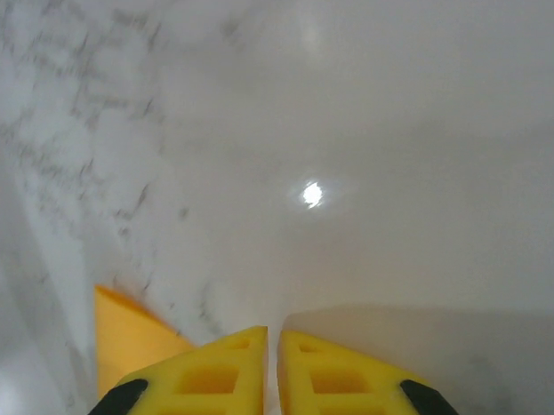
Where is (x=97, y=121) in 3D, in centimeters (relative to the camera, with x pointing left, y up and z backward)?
(7.0, 3.4, -13.6)

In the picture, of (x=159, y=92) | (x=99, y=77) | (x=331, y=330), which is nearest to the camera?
(x=331, y=330)

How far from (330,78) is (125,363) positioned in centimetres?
14.1

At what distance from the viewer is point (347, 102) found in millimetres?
74

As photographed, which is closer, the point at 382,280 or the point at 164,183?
the point at 382,280

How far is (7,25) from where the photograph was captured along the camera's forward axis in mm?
176

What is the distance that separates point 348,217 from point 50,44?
15.5cm

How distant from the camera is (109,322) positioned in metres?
0.148

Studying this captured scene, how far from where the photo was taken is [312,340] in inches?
3.18

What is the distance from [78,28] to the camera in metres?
0.135

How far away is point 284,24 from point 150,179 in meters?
0.068

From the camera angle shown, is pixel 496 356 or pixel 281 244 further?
pixel 281 244

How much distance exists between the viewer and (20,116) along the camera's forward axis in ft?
0.604

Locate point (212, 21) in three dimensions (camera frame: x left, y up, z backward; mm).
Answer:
(17, 50, -93)

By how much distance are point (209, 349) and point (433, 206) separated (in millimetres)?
55

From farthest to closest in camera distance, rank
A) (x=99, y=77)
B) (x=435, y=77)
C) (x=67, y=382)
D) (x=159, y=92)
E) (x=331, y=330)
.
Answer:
(x=67, y=382)
(x=99, y=77)
(x=159, y=92)
(x=331, y=330)
(x=435, y=77)

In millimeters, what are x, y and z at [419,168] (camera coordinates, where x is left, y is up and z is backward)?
(-27, 7, -67)

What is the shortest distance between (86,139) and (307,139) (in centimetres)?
10.7

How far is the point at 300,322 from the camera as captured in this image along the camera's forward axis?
0.293ft

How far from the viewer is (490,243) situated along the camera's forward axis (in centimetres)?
6.1

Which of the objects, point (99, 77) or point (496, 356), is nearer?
point (496, 356)

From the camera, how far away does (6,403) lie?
0.957 feet
